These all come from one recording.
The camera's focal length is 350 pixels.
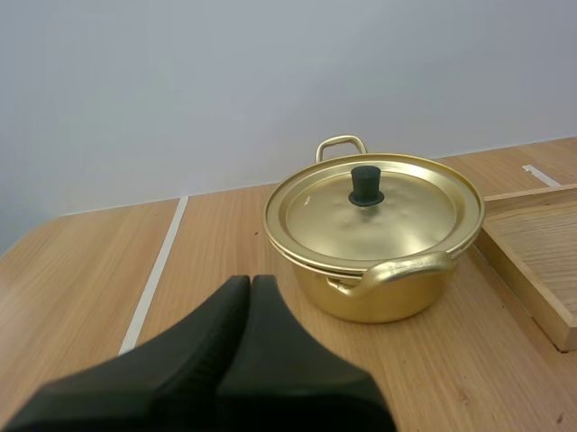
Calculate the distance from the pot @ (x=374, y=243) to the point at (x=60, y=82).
0.406m
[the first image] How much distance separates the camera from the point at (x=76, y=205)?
0.499m
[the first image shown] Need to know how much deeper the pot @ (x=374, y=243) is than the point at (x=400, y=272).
0.040m
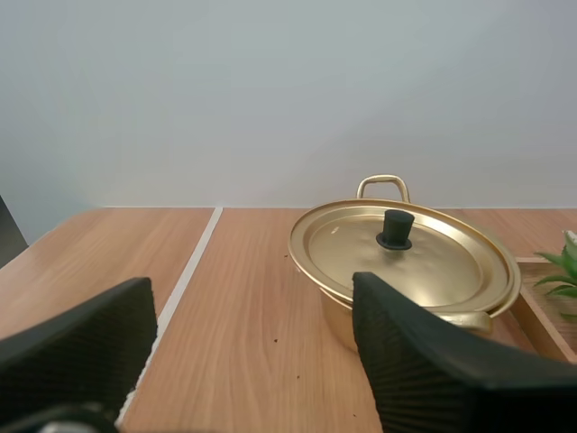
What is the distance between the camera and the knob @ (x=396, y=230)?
0.274m
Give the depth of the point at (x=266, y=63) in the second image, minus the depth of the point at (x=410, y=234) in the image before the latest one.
0.166m
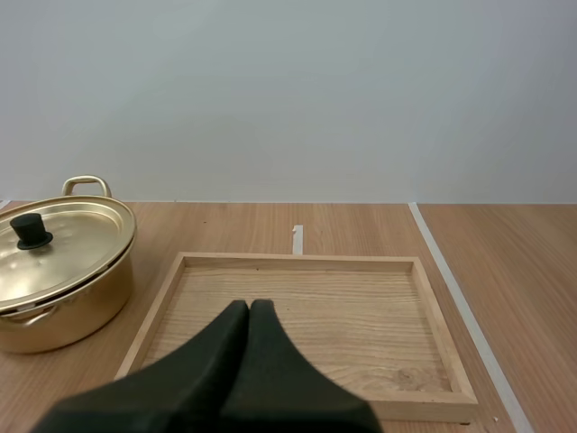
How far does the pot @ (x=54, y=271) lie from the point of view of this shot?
0.286m
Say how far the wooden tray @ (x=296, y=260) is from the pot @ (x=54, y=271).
0.220m
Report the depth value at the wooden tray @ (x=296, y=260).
0.374m
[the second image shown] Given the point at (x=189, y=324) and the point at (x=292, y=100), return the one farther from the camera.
the point at (x=292, y=100)
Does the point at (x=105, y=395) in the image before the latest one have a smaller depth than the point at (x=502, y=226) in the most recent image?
yes
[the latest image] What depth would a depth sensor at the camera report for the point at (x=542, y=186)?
0.487m
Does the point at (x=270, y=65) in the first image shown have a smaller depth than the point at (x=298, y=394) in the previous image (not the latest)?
no
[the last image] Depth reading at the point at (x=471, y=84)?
0.418m
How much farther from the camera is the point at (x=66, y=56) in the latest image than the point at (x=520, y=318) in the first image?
0.157m
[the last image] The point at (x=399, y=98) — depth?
0.430m
